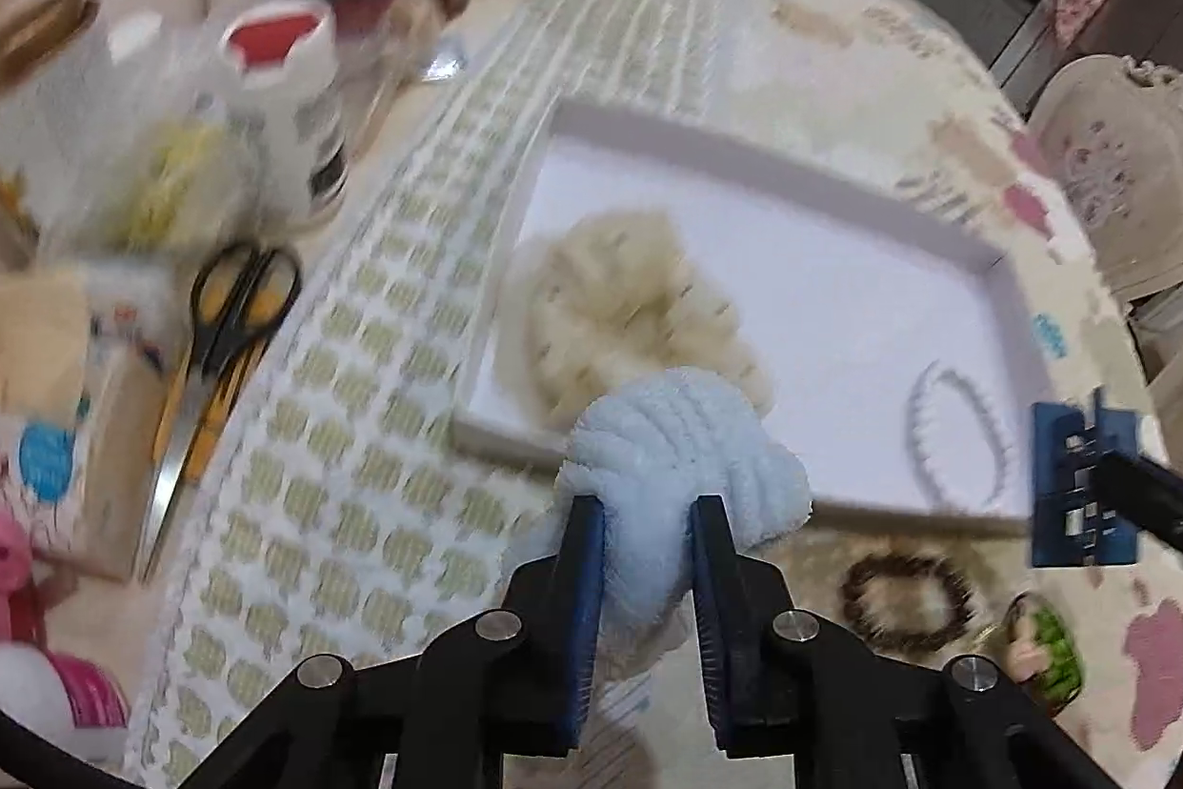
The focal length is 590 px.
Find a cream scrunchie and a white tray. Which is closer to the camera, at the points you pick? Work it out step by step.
Cream scrunchie: pixel (621, 306), depth ≈ 24.9 cm
White tray: pixel (853, 289), depth ≈ 33.8 cm
Depths: 24.9 < 33.8
Closer to the camera: cream scrunchie
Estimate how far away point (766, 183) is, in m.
0.35
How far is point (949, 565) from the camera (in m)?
0.26
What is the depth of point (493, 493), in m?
0.22
